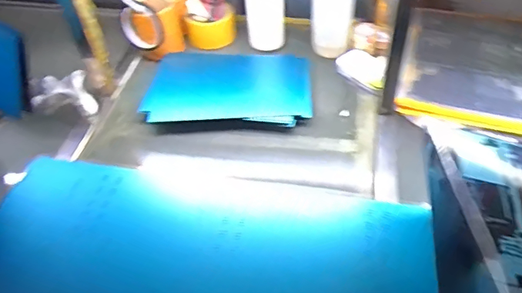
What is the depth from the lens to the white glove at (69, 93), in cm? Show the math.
Opposite edges: (30, 102), (98, 103)
Physical span across the view ≈ 11.0 cm
Apparent span = √((98 - 30)² + (103 - 102)²) = 68 px
Focal length ≈ 460 px
Depth = focal length × physical span / apparent span = 460 × 11.0 / 68 = 74.4 cm
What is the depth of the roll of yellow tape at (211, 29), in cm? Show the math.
Opposite edges: (186, 35), (236, 20)
Physical span across the view ≈ 10.6 cm
Apparent span = √((236 - 186)² + (35 - 20)²) = 52 px
Depth = focal length × physical span / apparent span = 460 × 10.6 / 52 = 93.8 cm
